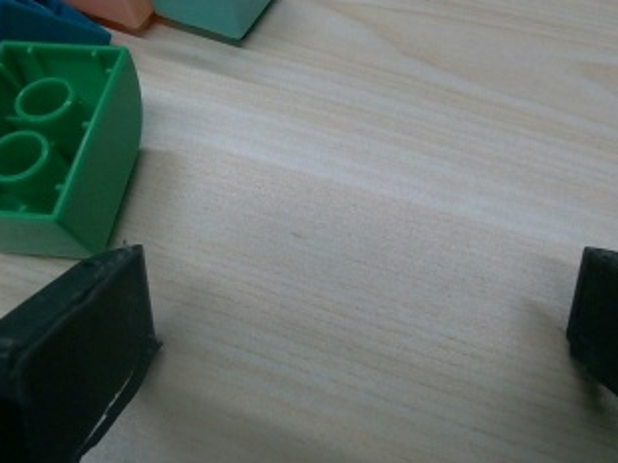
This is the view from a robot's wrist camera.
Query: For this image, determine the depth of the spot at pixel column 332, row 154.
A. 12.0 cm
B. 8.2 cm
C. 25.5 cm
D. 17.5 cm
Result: A. 12.0 cm
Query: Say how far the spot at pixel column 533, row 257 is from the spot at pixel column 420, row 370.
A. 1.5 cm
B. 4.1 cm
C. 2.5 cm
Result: B. 4.1 cm
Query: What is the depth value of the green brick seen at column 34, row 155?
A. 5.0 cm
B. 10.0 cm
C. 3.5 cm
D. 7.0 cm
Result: B. 10.0 cm
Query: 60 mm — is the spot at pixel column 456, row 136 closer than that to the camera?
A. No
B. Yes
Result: A. No
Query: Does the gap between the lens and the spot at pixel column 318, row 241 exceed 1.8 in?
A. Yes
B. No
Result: A. Yes
